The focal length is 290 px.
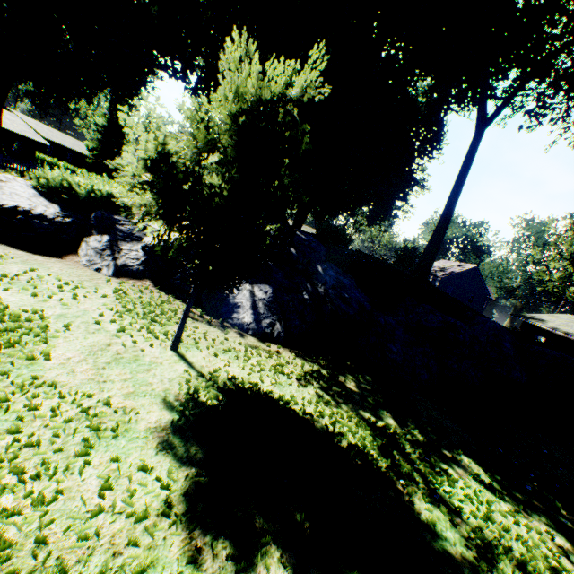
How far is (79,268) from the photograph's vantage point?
7.36 metres

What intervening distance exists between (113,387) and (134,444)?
102 centimetres

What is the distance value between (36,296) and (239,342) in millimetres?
3893

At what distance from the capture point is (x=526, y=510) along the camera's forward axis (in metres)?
4.55

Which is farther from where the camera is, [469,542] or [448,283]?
[448,283]

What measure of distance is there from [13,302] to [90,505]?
13.5ft

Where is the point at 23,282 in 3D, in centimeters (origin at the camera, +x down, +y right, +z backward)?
(-10, -513, -560)

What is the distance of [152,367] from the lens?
4.50 m

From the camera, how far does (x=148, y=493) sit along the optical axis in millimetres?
2637

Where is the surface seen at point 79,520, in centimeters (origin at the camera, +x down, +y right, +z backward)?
(184, -163, -226)

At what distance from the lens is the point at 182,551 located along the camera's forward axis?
91.2 inches

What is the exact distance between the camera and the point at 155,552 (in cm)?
224

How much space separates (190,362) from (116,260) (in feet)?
15.2

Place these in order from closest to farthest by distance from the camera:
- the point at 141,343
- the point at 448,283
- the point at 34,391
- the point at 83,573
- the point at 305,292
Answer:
the point at 83,573 → the point at 34,391 → the point at 141,343 → the point at 305,292 → the point at 448,283

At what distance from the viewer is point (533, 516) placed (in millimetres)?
4477

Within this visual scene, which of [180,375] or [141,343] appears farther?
[141,343]

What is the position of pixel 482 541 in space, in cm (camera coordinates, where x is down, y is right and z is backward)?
(316, 243, -357)

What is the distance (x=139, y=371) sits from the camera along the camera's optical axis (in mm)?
4285

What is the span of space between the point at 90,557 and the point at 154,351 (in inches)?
126

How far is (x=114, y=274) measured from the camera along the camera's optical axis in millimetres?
7730

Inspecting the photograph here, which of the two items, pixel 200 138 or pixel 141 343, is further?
pixel 141 343

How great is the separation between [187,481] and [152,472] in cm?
36

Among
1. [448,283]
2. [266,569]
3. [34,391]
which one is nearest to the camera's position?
[266,569]
